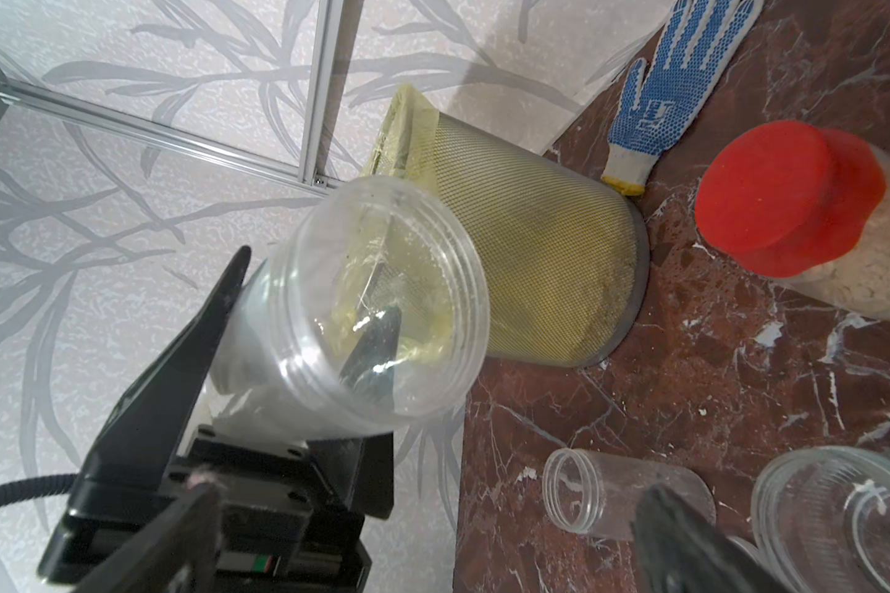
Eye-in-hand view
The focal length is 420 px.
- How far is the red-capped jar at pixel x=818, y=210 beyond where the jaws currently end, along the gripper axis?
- Close to 114mm.
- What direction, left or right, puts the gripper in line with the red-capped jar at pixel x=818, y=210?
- I'm going with right.
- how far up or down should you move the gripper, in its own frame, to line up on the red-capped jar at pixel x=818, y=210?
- Go 25mm up.
